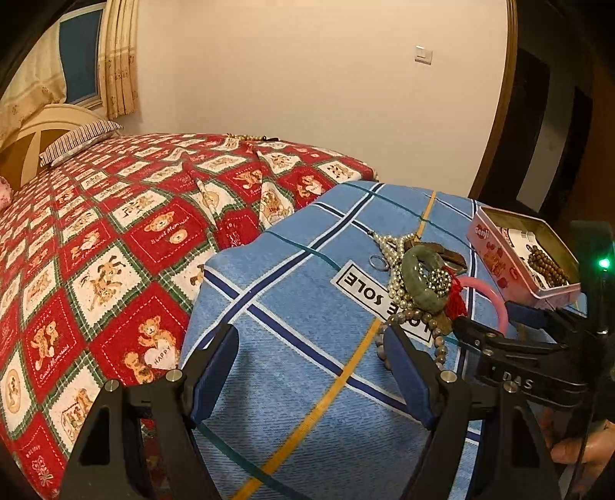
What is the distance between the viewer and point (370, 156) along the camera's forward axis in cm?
125.5

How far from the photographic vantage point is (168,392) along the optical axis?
0.202 ft

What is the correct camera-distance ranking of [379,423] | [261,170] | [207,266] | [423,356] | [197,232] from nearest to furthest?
[423,356]
[379,423]
[207,266]
[197,232]
[261,170]

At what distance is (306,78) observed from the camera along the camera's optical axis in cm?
107.2

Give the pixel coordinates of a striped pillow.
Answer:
(77,139)

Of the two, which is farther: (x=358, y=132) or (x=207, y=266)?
(x=358, y=132)

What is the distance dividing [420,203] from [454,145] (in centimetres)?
107.9

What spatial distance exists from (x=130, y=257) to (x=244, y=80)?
1617mm

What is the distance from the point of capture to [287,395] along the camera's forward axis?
0.117 m

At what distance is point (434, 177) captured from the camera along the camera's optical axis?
115.9 cm

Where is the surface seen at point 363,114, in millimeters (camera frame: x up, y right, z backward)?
(844, 294, -1106)

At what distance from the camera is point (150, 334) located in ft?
0.505

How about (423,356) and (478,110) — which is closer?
(423,356)

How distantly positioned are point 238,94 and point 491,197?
6.457 feet

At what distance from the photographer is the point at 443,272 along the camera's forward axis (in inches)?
7.38

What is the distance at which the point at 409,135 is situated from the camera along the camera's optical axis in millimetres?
1077

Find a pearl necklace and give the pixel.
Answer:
(392, 250)

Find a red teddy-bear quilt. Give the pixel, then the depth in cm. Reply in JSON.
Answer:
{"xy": [115, 239], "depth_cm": 20.8}

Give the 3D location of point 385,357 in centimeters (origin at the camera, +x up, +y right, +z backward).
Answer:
(-6.1, 4.9, -14.3)

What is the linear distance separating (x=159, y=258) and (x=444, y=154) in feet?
4.478
